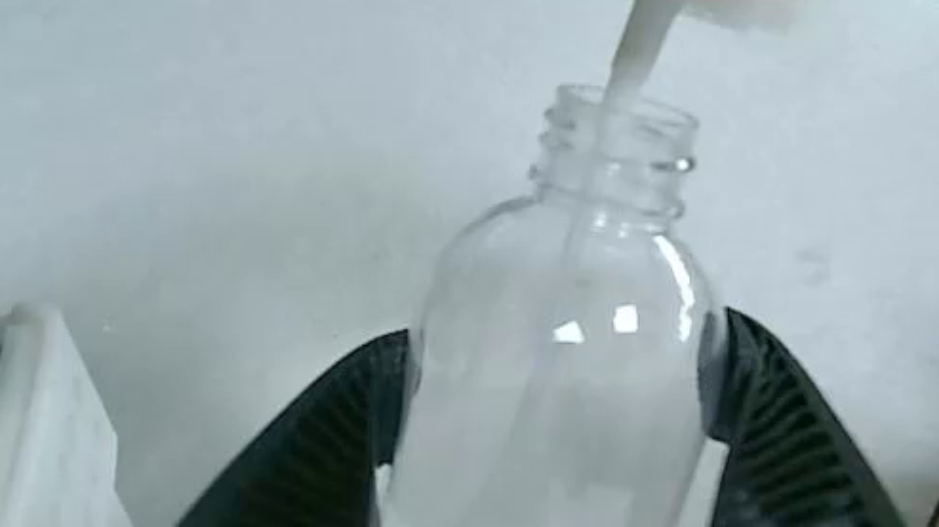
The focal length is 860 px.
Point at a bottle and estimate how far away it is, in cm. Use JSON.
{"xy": [568, 343], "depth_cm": 11.8}
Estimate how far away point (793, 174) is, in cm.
37.1
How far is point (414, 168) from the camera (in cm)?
35.1
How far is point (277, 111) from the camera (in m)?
0.377
